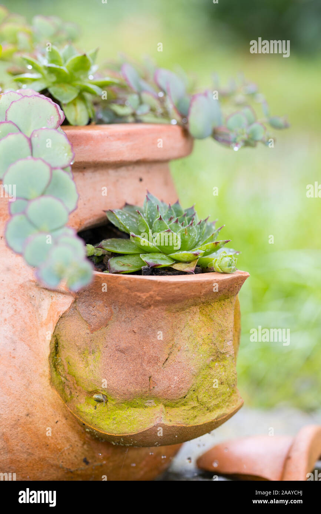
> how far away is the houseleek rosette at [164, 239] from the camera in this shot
approx. 42.7 centimeters
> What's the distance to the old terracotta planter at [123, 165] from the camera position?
approx. 48.9 centimeters
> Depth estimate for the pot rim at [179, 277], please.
approx. 41.6 centimeters
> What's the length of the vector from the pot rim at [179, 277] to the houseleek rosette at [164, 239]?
approx. 2.6 centimeters
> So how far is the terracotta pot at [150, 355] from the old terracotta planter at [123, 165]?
approx. 13.8 centimeters
